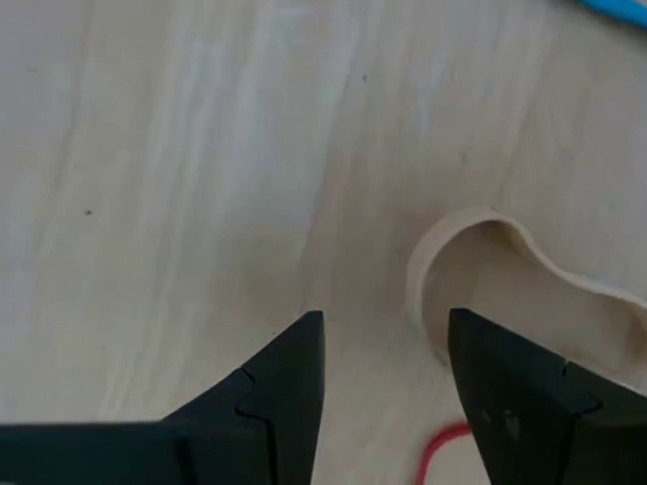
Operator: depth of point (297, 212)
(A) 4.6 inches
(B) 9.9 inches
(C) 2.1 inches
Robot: (A) 4.6 inches
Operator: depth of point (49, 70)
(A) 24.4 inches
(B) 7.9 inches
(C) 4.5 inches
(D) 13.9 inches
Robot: (C) 4.5 inches
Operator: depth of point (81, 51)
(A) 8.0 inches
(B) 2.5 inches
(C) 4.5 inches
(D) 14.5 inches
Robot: (C) 4.5 inches
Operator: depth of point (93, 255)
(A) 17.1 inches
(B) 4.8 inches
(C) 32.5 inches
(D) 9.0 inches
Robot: (B) 4.8 inches
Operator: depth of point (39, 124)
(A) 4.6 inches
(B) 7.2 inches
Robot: (A) 4.6 inches
